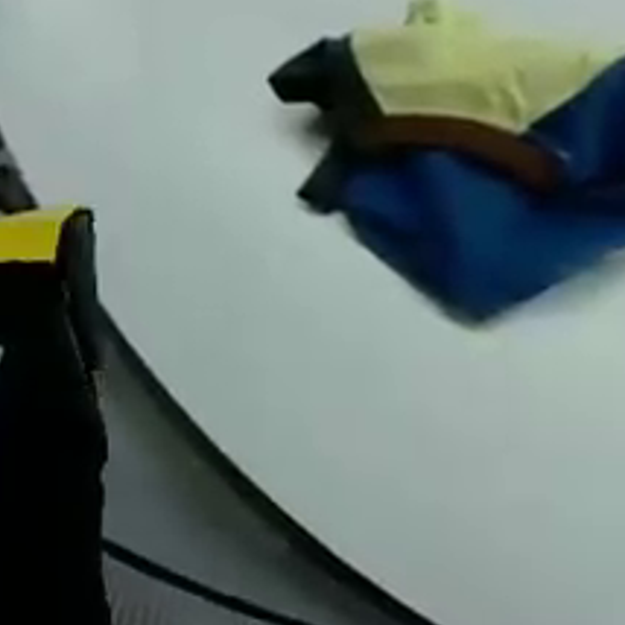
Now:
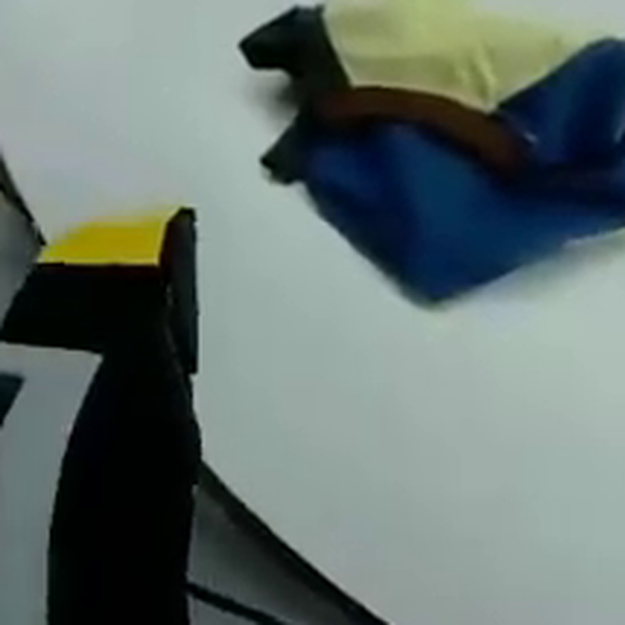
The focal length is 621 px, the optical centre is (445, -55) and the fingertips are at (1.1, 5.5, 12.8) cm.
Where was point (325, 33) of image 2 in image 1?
[354, 63]
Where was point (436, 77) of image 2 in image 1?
[467, 101]
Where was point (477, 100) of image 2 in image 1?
[508, 122]
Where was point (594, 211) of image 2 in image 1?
out of view
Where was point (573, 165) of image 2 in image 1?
[606, 179]
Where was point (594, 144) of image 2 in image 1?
out of view
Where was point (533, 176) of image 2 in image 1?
[567, 193]
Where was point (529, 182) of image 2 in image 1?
[564, 198]
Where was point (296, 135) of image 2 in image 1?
[331, 166]
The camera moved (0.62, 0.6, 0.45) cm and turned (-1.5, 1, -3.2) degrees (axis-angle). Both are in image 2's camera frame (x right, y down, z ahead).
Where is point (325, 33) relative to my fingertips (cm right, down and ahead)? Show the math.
Same point in image 1: (354, 63)
Lens distortion: small
Without the rotation = (354, 63) rotated by (1.5, -1, 3.2) degrees = (337, 41)
Parallax in x = 337 - 325 = 12 px
Pixels from centre = 337 - 445 = -108 px
Depth = (focal length × move right - pixels from centre × move ahead) / parallax = (621 × 0.62 - (-108) × 0.45) / 12 = (385.02 - (-48.6)) / 12 = 433.62 / 12 = 36.1 cm
Right of the camera ≈ -7.1 cm
Down from the camera ≈ 5.3 cm
Offset = (right, down, depth) - fingertips = (-7.1, 5.3, 36.1) - (1.1, 5.5, 12.8) = (-8.2, -0.2, 23.3) cm
Between the fingers? no
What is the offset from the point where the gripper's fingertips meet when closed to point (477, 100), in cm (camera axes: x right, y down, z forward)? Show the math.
Same point in image 1: (508, 122)
Lens distortion: too large to triangulate
Depth by eye ≈ 32.7 cm
Right of the camera ≈ 1.7 cm
Down from the camera ≈ 8.4 cm
Offset = (right, down, depth) - fingertips = (1.7, 8.4, 32.7) - (1.1, 5.5, 12.8) = (0.6, 2.9, 19.9) cm
Between the fingers? no
